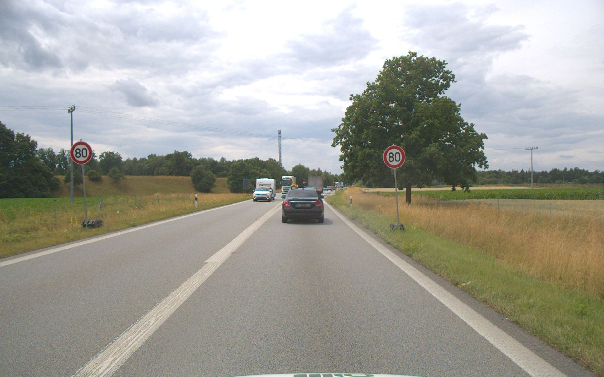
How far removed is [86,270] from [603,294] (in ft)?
28.8

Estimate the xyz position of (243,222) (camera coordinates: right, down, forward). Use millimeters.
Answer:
(-2715, 1537, 21768)

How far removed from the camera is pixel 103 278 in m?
8.39

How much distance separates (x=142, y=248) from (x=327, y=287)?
256 inches

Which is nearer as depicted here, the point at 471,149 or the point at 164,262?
the point at 164,262

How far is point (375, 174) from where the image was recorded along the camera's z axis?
37825mm

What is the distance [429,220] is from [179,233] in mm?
10885

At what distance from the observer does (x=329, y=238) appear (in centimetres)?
1557

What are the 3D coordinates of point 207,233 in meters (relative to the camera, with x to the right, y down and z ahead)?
(-3.24, 1.51, 16.63)

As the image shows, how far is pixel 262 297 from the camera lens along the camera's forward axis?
698 cm

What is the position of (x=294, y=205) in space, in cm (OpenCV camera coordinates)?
(-51, 77, 2046)

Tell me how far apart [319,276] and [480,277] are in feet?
8.68

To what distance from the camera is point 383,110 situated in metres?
38.2

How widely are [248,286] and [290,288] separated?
0.66 m

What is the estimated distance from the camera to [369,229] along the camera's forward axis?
1895 cm

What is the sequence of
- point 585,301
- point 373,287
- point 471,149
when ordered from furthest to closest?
1. point 471,149
2. point 373,287
3. point 585,301

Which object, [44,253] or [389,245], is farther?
[389,245]

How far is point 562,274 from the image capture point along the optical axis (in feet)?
30.0

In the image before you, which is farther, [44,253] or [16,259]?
[44,253]

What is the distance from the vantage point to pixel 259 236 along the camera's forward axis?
15.7 m

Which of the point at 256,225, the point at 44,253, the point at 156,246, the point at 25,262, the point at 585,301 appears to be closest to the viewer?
the point at 585,301

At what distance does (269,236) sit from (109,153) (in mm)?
6333

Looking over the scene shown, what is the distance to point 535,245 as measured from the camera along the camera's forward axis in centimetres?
1157
